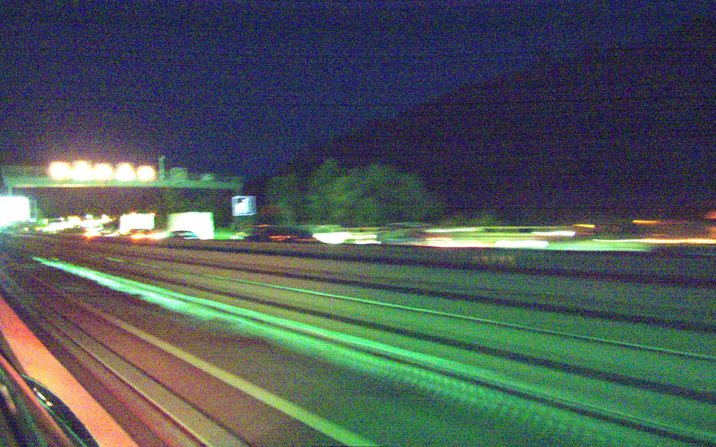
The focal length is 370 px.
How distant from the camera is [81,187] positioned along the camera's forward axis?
3746 centimetres

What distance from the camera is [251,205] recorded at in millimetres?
49931

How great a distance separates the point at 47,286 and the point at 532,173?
73435 millimetres

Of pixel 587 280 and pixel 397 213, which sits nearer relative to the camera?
pixel 587 280

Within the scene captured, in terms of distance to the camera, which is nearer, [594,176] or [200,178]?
[200,178]

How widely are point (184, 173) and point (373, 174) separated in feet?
74.9

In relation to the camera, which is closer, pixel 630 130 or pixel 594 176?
pixel 630 130

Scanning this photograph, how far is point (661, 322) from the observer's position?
1.76 m

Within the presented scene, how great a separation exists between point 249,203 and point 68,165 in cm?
1950

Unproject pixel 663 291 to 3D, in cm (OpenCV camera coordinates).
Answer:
(145, 31, 173)

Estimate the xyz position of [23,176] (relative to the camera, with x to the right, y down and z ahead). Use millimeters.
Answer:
(-30450, -4093, 34404)

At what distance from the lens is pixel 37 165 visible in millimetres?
35182

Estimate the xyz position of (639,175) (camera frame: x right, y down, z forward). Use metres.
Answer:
(58.67, -9.33, 76.09)

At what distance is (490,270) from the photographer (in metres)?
2.27

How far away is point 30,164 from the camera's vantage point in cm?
3488

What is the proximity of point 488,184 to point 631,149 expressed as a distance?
81.5 feet

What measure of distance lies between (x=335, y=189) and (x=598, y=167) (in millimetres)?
61381

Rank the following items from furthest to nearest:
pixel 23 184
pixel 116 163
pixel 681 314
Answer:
pixel 116 163
pixel 23 184
pixel 681 314

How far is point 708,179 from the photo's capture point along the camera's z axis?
41531mm

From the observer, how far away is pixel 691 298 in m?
1.68

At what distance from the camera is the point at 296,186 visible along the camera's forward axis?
49074mm

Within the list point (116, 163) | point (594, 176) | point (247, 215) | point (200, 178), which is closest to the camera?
point (116, 163)

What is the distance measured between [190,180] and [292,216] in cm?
1301
